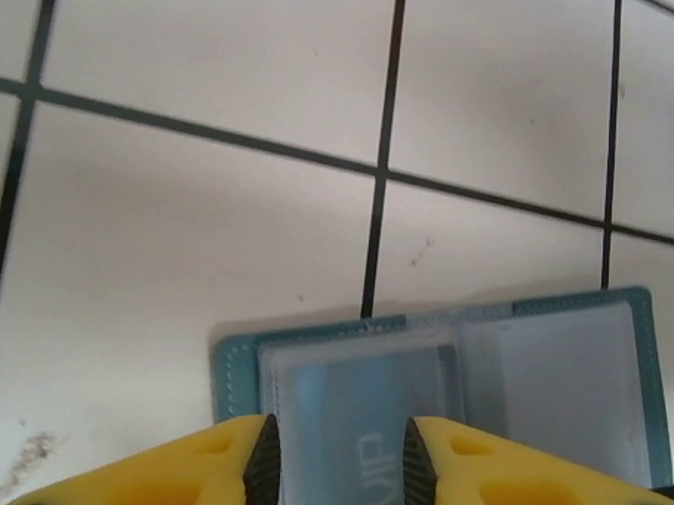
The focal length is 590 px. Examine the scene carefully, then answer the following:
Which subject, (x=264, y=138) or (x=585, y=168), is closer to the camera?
(x=264, y=138)

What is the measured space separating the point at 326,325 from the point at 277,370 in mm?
20

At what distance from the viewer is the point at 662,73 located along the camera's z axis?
9.54 inches

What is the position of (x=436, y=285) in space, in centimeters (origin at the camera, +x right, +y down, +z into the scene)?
(3.2, 1.0, 18.9)

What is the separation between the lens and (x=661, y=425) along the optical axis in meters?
0.227

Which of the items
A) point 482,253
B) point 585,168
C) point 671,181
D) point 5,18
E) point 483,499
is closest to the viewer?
point 483,499

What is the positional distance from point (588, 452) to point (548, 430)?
21 mm

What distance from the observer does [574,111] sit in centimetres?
21.9

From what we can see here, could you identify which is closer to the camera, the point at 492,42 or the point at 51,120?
the point at 51,120

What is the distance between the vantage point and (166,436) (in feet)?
0.497

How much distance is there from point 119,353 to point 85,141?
2.13 inches

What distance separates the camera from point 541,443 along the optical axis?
0.198m

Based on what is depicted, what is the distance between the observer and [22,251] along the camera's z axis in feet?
0.457

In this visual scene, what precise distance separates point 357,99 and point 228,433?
123 millimetres

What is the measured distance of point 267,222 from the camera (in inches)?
6.52

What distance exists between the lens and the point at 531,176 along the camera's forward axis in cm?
20.8

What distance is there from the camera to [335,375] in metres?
0.165

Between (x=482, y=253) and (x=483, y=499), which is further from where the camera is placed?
(x=482, y=253)

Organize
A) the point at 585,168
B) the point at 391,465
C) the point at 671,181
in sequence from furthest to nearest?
the point at 671,181, the point at 585,168, the point at 391,465

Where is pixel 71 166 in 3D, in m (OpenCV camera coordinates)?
(-0.066, -0.021, 0.145)

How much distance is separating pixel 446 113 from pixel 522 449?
0.137 meters

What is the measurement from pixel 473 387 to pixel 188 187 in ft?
0.356

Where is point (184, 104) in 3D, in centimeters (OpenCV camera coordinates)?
(-4.1, -4.0, 15.7)
